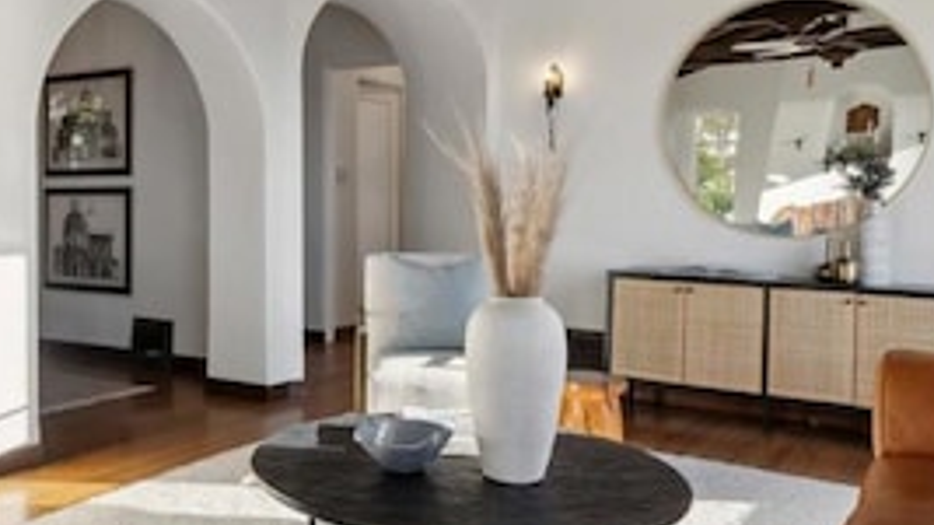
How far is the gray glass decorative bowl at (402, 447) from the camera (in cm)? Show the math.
Edges: (353, 429), (450, 442)
Real size ≈ 24.1 cm
Size in pixels = sqrt((450 - 353)^2 + (442 - 429)^2) = 98 px
Focal length ≈ 1050 px
Depth = focal length * real size / size in pixels = 1050 * 24.1 / 98 = 258.2 cm
